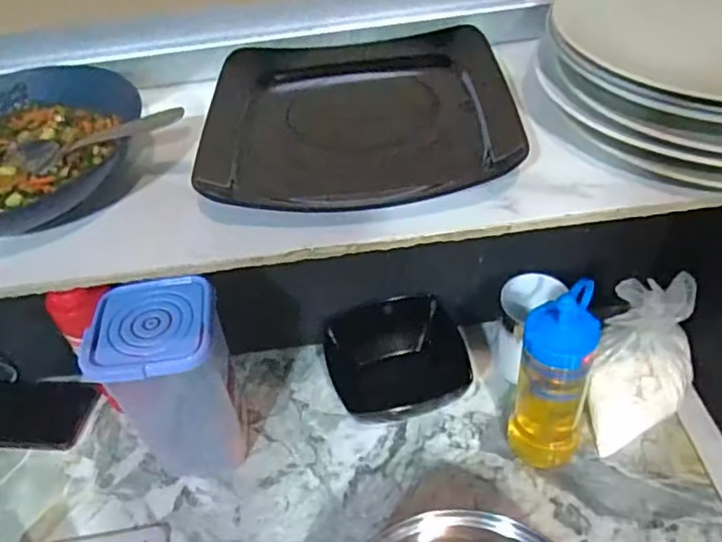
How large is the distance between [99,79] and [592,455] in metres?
0.561

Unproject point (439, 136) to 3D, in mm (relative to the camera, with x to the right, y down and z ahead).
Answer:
(57, -97, 461)

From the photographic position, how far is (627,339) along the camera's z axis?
0.627m

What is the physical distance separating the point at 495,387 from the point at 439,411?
67 millimetres

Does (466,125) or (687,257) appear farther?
(687,257)

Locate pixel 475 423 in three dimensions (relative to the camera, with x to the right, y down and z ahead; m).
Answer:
(0.119, 0.158, 0.660)

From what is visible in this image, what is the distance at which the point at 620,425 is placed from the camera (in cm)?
61.4

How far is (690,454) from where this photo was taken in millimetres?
617

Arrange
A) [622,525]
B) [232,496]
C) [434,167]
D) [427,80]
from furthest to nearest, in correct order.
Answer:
[232,496]
[622,525]
[427,80]
[434,167]

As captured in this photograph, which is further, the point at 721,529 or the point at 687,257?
the point at 687,257

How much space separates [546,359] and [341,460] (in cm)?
24.7

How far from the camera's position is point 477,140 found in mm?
444

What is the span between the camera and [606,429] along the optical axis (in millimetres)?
621

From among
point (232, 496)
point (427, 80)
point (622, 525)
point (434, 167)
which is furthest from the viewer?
point (232, 496)

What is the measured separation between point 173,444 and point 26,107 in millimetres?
361

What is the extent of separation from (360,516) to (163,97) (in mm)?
428

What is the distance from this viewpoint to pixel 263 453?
66.0 cm

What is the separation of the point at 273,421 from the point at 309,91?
0.356 m

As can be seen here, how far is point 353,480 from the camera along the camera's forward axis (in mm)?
631

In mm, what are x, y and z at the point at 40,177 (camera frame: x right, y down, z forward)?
(-222, -65, 442)

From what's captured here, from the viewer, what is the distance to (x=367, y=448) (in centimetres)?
65.2

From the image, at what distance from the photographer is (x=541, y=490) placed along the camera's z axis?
602 millimetres
